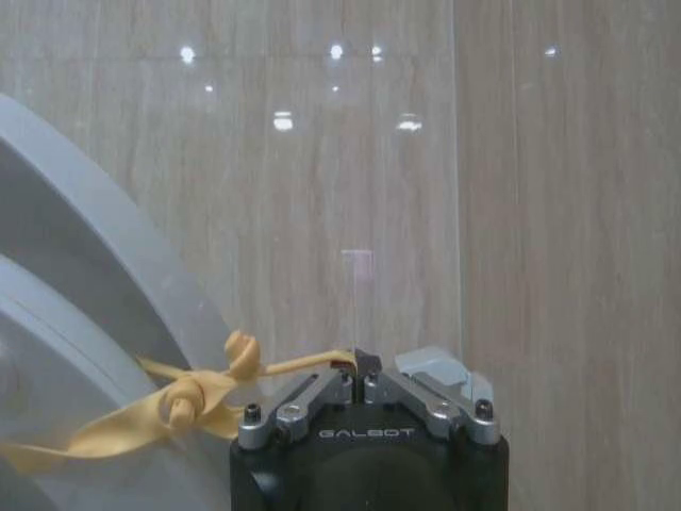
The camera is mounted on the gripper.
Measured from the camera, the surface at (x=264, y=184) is 74 cm away.
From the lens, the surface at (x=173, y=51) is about 75 cm away.
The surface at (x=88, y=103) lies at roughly 74 cm from the camera.
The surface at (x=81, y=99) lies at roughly 74 cm from the camera.
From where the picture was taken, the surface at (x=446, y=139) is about 74 cm away.
